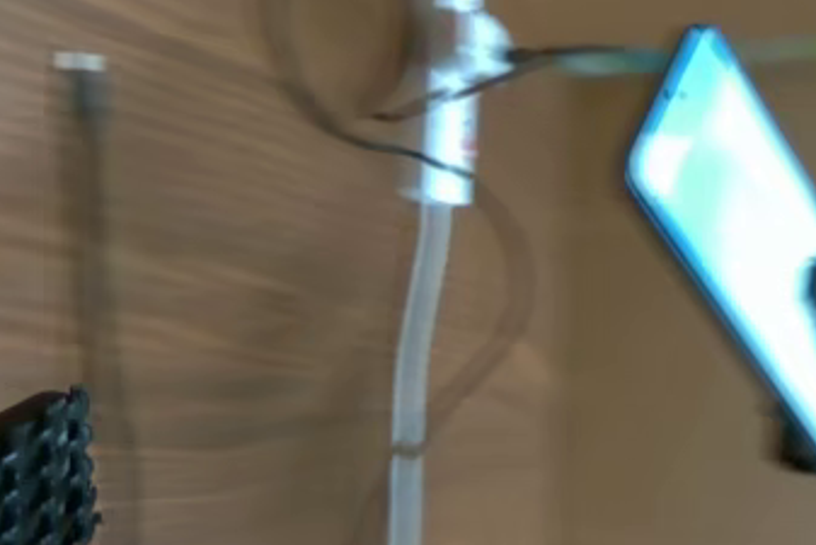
1. Determine if the end effector, advanced 8 centimeters along its pointing direction, would still be short of the phone at pixel [720, 182]. Reply YES or NO.
YES
2. Relative to my fingertips, how far to the side is the phone at pixel [720, 182]?
right by 7.7 centimeters
